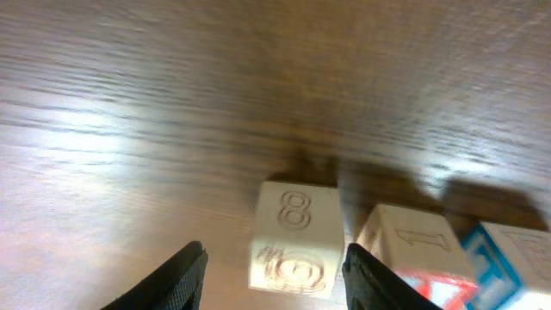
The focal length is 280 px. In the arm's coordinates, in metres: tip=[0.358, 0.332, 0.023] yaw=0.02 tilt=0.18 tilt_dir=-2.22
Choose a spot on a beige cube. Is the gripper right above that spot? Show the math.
Beige cube: at (296, 237)
Spot straight below the gripper: (272, 256)
Error right in the picture ≈ 0.007 m
Error up in the picture ≈ 0.009 m
Picture right, in the arm's axes = (cos(yaw), sin(yaw)) = (cos(0.02), sin(0.02)) = (1.000, 0.020)
Picture up, in the arm's axes = (-sin(yaw), cos(yaw)) = (-0.020, 1.000)
Move = error right × picture right + error up × picture up = 0.007 × (1.000, 0.020) + 0.009 × (-0.020, 1.000) = (0.007, 0.009) m
Goal = tip + move = (0.358, 0.332) + (0.007, 0.009) = (0.365, 0.341) m
Distance to move = √(0.007² + 0.009²) = 0.011 m
Lined up (within 0.02 m)? 0.011 < 0.02, so yes
